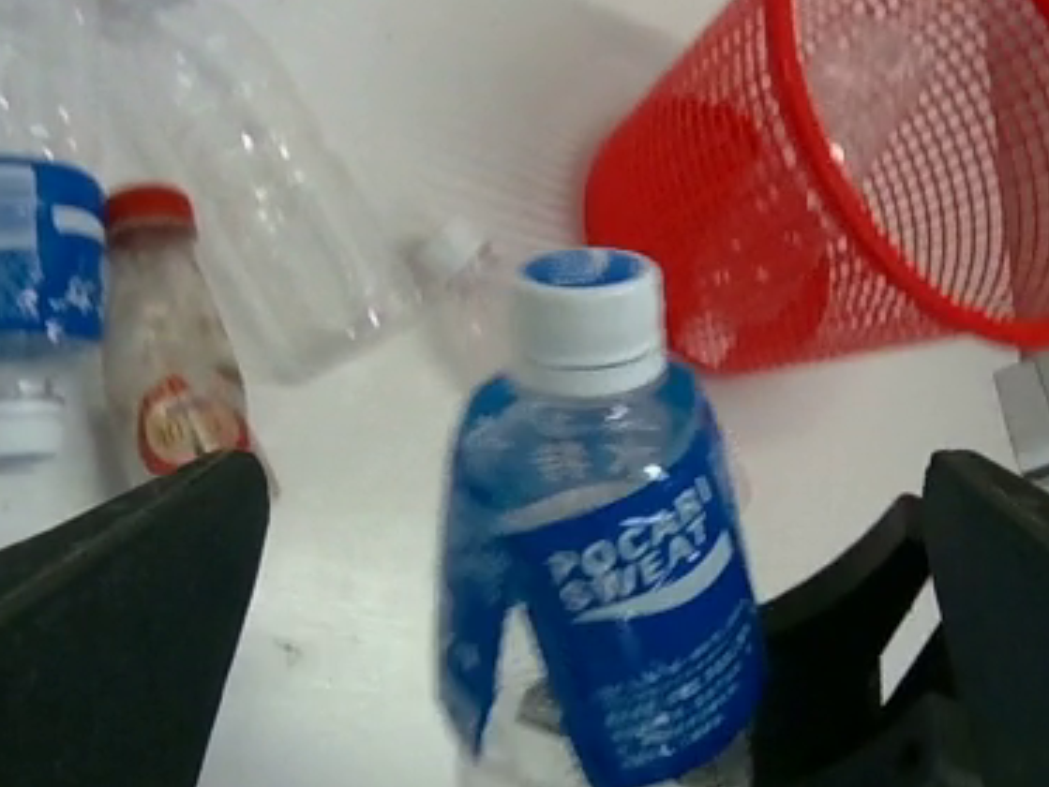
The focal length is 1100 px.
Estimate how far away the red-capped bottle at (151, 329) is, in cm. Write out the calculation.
Actual span ≈ 4.8 cm
Edges: (103, 339), (219, 316)
Apparent span = √((219 - 103)² + (339 - 316)²) = 118 px
Depth = focal length × actual span / apparent span = 1100 × 4.8 / 118 = 44.7 cm
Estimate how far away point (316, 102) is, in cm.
56.0
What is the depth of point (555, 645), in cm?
21.4
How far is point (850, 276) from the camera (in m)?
0.475
